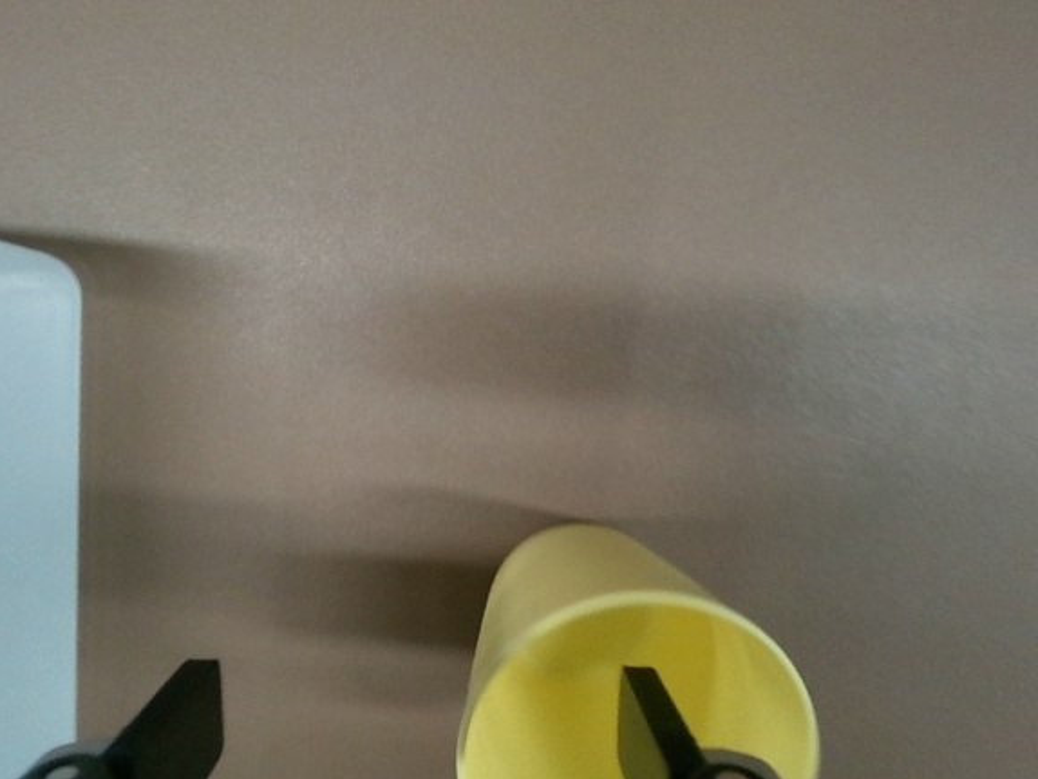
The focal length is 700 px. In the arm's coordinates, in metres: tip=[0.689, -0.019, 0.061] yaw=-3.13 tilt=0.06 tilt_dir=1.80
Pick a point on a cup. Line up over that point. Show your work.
Cup: pixel (604, 624)
Going straight down, the gripper lands at: (431, 600)
Offset right in the picture ≈ 0.057 m
Offset up in the picture ≈ -0.009 m
Picture right, in the arm's axes = (cos(yaw), sin(yaw)) = (cos(-3.13), sin(-3.13)) = (-1.000, -0.012)
Picture up, in the arm's axes = (-sin(yaw), cos(yaw)) = (0.012, -1.000)
Move = offset right · picture right + offset up · picture up = 0.057 · (-1.000, -0.012) + (-0.009) · (0.012, -1.000) = (-0.057, 0.008) m
New position = tip + move = (0.689, -0.019) + (-0.057, 0.008) = (0.632, -0.011) m
Length of the move = √((-0.057)² + 0.008²) = 0.058 m
Lined up to begin with (within 0.02 m)? 0.058 ≥ 0.02, so no
